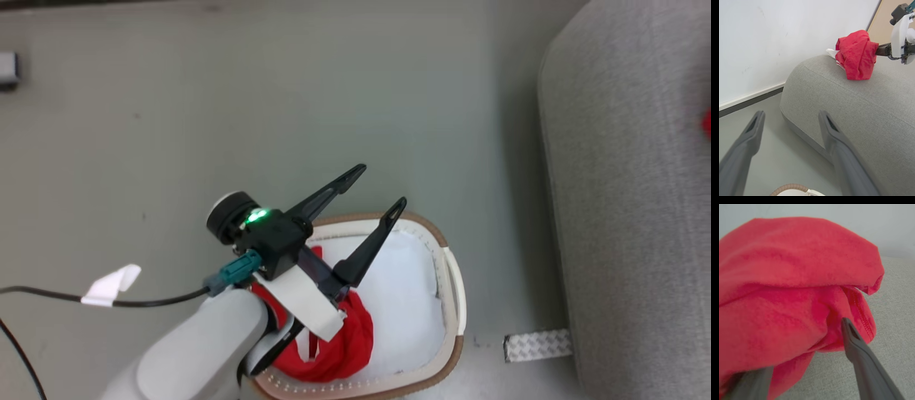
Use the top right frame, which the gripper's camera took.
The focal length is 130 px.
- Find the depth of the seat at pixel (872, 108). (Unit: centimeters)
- That's 38.5 centimeters.
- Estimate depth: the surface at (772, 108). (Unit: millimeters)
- About 699 millimeters from the camera.
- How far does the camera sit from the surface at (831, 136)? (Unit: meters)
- Roughly 0.087 meters.
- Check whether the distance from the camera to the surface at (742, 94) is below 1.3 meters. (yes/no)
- Yes
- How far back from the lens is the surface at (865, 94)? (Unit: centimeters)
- The surface at (865, 94) sits about 40.2 centimeters away.
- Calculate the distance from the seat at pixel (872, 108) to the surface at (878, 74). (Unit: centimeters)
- About 14.8 centimeters apart.
